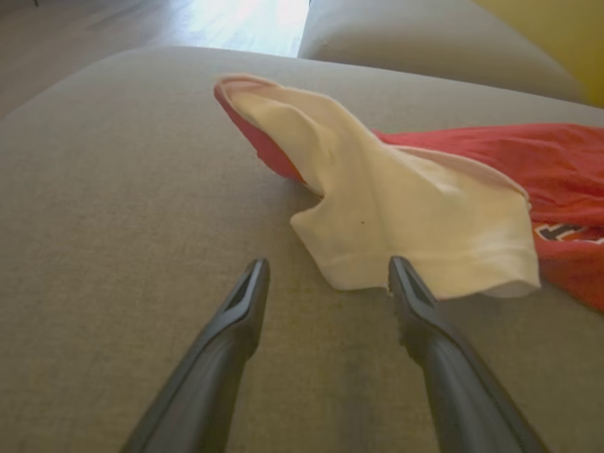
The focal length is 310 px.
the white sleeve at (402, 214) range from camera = 11.5 centimeters
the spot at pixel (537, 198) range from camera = 16.6 centimeters
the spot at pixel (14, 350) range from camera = 12.1 centimeters
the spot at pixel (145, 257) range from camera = 14.9 centimeters
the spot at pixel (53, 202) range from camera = 17.2 centimeters
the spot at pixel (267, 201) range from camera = 17.7 centimeters
